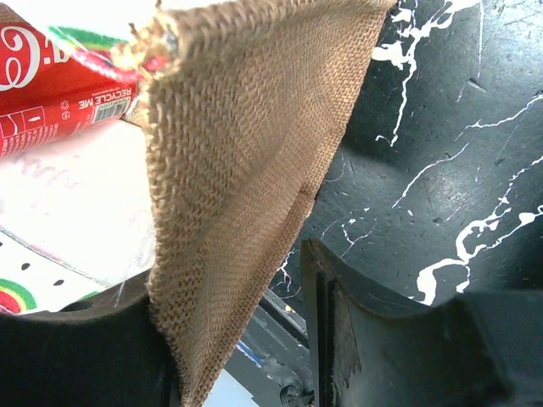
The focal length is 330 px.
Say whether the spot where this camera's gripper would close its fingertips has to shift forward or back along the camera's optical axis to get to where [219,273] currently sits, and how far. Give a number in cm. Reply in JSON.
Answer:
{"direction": "back", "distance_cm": 5.8}

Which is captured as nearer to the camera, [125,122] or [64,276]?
[64,276]

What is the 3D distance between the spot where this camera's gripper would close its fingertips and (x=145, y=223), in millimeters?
73

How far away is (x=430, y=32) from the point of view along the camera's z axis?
0.505 feet

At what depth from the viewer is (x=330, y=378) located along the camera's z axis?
3.51 inches

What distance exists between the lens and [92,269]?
0.141 m

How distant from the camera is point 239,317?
0.387 feet

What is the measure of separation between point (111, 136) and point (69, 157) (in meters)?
0.036

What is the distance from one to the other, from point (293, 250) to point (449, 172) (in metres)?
0.117

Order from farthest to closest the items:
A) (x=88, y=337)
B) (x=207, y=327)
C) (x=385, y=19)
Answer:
(x=385, y=19) → (x=207, y=327) → (x=88, y=337)

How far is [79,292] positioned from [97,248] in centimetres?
3.3

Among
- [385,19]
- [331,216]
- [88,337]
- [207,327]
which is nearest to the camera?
[88,337]

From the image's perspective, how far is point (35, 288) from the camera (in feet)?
0.473

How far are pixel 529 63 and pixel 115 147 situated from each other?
0.733ft

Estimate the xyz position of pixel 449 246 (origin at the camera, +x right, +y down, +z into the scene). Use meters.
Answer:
(0.106, 0.024, 0.199)

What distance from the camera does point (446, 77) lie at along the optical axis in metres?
0.160

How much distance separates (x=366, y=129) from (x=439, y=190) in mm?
53

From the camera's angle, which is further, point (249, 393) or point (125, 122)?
point (249, 393)

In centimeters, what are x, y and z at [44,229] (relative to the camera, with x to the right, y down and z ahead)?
(-10.7, 1.1, 15.6)

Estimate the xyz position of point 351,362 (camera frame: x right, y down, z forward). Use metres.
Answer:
(0.016, 0.032, 0.068)

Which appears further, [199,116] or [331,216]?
[331,216]

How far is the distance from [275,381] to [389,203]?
0.237 meters

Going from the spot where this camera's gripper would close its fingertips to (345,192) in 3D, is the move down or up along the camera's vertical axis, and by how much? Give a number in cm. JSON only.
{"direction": "up", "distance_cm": 2.6}

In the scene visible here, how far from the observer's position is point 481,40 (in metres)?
0.148

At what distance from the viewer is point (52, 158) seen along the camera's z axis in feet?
0.597

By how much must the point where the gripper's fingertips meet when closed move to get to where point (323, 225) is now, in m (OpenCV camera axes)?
(0.043, -0.004, 0.079)

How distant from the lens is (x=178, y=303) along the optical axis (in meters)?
0.077
